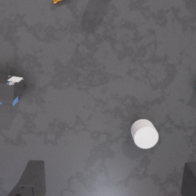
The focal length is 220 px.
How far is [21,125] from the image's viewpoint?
41.8cm

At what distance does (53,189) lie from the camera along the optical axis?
467 millimetres

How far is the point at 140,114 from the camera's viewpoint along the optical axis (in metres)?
0.419

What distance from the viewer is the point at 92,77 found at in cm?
39.3

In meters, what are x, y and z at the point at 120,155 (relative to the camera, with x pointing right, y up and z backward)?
(0.045, -0.114, -0.445)

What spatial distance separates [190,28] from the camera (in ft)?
1.219

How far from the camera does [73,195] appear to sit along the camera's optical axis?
47.2 centimetres

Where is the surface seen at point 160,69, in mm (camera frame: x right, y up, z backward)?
(110, 50, -392)

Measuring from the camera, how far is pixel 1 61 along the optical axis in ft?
1.245

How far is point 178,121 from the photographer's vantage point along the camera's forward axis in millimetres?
426

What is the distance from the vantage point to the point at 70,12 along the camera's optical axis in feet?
1.174
